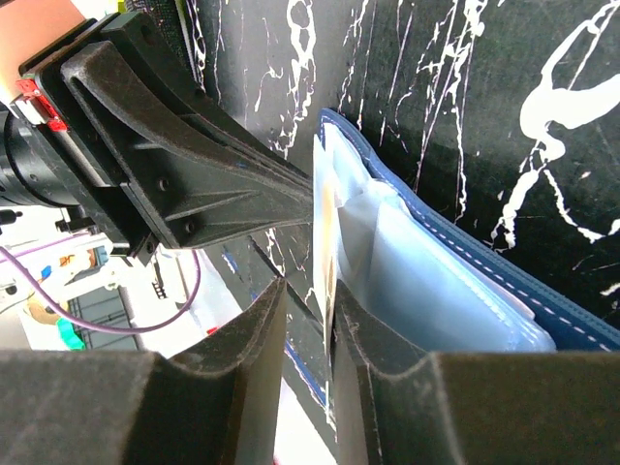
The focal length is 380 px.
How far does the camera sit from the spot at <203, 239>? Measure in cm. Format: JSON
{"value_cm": 19.9}

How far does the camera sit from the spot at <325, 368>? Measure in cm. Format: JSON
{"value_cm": 29.1}

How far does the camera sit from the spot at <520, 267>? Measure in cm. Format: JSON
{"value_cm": 11.9}

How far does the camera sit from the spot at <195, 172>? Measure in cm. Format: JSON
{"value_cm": 17.7}

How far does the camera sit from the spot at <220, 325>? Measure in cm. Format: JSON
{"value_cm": 60.6}

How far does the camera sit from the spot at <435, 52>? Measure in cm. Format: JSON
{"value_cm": 12.2}

